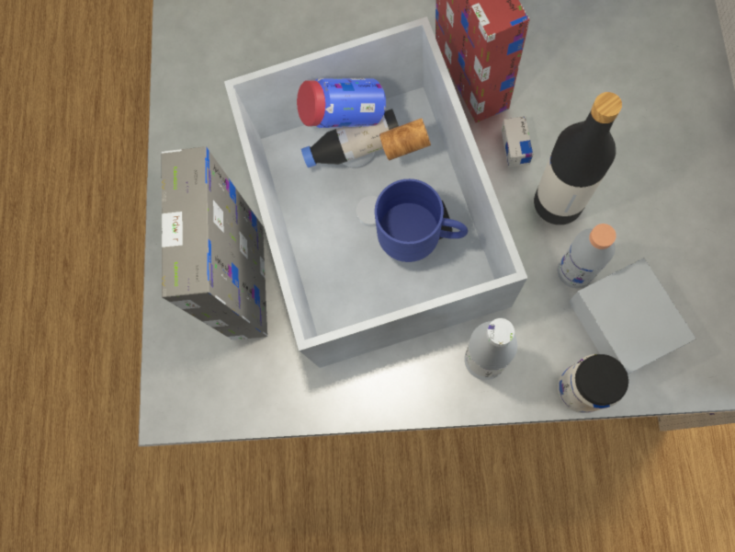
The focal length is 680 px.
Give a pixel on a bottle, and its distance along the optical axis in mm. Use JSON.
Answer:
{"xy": [578, 163], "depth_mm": 850}

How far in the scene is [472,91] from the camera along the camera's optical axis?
40.90 inches

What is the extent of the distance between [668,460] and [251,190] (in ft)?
3.606

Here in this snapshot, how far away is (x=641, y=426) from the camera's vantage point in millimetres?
1542

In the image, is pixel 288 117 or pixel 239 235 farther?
pixel 288 117

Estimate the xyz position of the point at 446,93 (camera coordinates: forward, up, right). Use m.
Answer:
(0.937, 0.250, 0.109)

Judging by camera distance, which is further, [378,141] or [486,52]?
[378,141]

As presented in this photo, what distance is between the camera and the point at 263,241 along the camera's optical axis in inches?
42.23

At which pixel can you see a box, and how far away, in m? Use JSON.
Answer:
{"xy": [631, 316], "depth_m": 0.932}

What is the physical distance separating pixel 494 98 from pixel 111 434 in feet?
3.935

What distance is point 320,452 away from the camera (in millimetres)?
1589

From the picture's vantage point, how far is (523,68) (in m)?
1.115

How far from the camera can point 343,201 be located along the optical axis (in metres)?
1.079

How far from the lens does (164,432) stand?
101.2 centimetres

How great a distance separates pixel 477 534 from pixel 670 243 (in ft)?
2.691

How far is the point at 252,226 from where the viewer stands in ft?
3.300

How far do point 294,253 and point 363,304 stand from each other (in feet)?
0.446

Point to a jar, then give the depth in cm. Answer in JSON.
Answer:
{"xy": [593, 384], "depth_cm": 85.6}

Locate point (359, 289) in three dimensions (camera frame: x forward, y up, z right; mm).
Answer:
(1040, -20, -12)

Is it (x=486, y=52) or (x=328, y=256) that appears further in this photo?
(x=328, y=256)
